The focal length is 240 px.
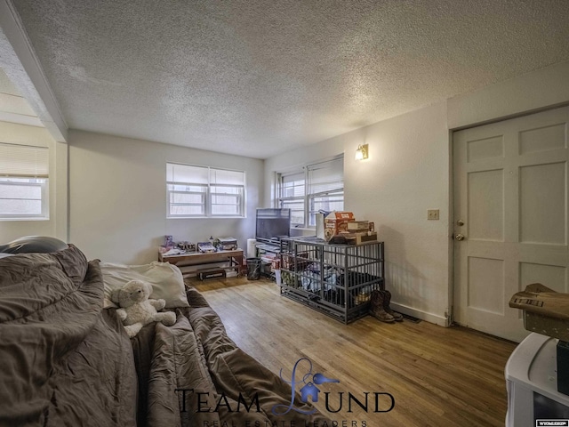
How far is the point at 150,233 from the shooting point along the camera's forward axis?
12.9 ft

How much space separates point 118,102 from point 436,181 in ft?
11.4

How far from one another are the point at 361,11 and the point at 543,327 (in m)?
1.74

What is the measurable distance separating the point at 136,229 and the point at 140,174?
88 centimetres

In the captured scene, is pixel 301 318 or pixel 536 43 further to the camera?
pixel 301 318

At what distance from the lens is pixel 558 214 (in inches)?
74.6

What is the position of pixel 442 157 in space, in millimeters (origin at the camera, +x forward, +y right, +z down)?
(2434, 1625, -581)

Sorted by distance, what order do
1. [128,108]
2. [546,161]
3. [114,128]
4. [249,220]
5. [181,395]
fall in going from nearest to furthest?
[181,395] < [546,161] < [128,108] < [114,128] < [249,220]

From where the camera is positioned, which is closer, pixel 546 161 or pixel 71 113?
pixel 546 161

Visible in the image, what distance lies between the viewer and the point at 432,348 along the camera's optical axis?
6.59 feet

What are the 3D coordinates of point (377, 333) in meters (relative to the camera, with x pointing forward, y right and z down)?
(2.28, 0.90, 1.16)

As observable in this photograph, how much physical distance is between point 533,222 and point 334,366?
6.74 feet

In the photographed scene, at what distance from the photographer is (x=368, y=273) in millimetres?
3016

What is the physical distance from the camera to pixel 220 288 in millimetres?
3664

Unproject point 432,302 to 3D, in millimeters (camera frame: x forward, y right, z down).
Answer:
(2498, 1565, 944)

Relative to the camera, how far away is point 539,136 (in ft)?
6.47

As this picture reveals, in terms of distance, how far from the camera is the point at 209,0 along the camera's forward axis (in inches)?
51.4

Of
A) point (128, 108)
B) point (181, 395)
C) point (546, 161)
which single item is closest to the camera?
point (181, 395)

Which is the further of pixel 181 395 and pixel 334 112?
pixel 334 112

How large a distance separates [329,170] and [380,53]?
2.17m

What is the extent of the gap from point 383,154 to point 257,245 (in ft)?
8.84

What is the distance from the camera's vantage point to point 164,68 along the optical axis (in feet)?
6.25

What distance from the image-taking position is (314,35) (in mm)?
1553
